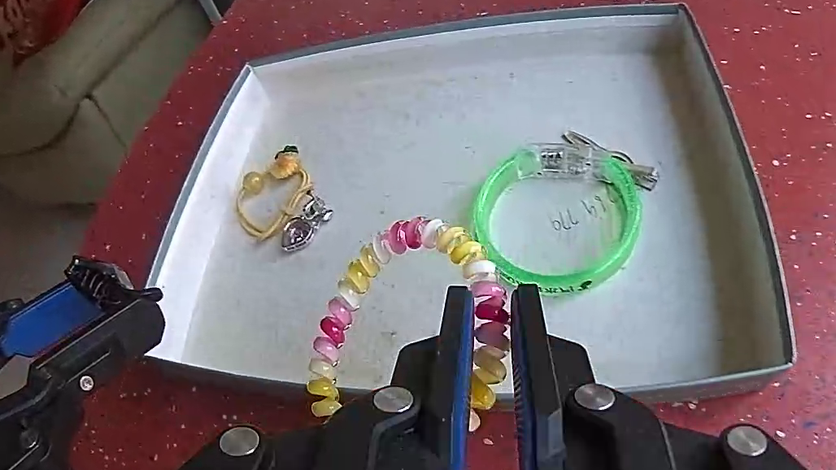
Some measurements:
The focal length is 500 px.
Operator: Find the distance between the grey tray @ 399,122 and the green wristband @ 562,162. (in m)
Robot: 0.104 m
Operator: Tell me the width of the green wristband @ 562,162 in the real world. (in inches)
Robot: 3.0 in
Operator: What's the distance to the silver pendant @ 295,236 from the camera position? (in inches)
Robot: 10.0 in
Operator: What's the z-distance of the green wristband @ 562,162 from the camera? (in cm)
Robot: 24.9 cm
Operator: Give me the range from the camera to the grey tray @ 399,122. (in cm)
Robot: 29.4 cm
